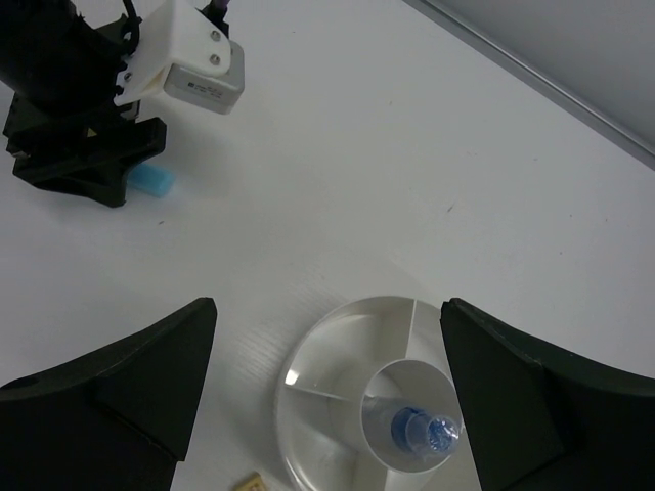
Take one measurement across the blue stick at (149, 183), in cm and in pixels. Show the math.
Real size ≈ 2.5 cm
Endpoints: (146, 193), (155, 166)
Size in pixels = √((155 - 146)² + (193 - 166)²) = 28 px
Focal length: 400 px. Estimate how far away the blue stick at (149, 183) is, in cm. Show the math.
Distance = focal length × real size / size in pixels = 400 × 2.5 / 28 = 35.7 cm
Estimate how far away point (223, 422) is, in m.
0.310
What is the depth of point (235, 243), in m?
0.356
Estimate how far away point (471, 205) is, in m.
0.420
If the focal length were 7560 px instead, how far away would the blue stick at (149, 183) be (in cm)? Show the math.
Distance = focal length × real size / size in pixels = 7560 × 2.5 / 28 = 675.0 cm
